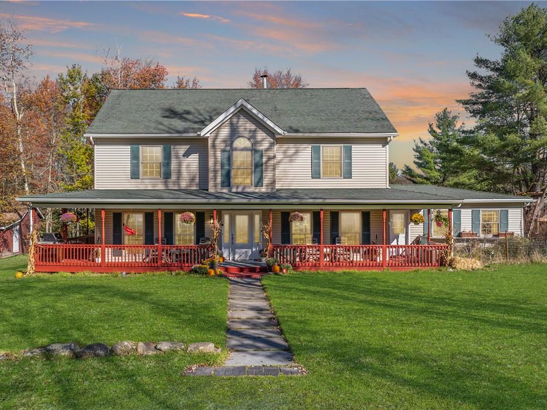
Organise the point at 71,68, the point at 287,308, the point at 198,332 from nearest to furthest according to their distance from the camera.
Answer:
the point at 198,332
the point at 287,308
the point at 71,68

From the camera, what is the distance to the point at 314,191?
73.5 feet

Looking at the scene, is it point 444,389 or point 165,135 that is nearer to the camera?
point 444,389

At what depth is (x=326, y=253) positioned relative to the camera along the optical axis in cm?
2131

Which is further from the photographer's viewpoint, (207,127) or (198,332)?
(207,127)

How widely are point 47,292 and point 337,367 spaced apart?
1072cm

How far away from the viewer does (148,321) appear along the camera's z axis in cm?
1117

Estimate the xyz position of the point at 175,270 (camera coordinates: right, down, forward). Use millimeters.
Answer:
(-3980, 2657, 20477)

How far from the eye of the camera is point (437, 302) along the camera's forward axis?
45.5 ft

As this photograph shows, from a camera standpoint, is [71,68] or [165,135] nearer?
[165,135]

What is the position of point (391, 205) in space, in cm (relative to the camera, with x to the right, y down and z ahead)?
(481, 1, 2067)

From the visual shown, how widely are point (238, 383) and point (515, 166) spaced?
31249mm

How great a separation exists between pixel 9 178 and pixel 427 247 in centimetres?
2636

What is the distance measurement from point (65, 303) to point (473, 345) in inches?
399

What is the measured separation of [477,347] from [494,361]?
0.75 metres

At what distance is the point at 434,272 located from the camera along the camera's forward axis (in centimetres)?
2026

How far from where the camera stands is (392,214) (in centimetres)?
2422

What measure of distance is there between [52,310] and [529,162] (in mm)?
30761

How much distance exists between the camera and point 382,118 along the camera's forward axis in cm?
2410

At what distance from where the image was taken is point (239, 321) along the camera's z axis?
11.8 meters

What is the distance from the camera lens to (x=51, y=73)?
1739 inches

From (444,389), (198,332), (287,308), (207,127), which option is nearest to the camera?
(444,389)

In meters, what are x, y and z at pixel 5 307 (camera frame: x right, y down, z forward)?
(-6.86, 2.64, 12.86)
